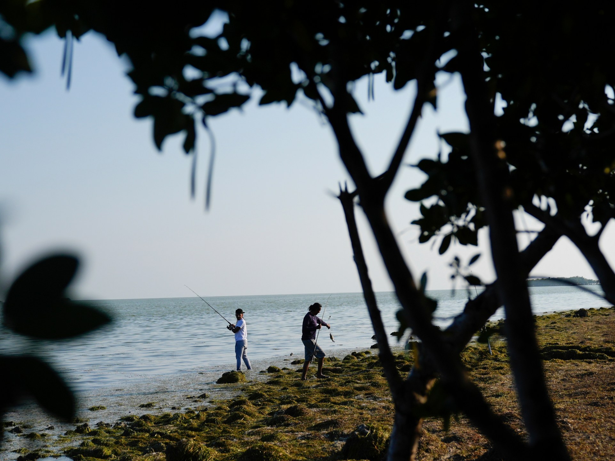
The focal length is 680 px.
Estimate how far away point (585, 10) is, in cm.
386.1
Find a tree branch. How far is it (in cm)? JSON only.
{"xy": [506, 253], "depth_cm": 343.9}
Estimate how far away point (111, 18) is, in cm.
332.5
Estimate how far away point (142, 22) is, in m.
3.323
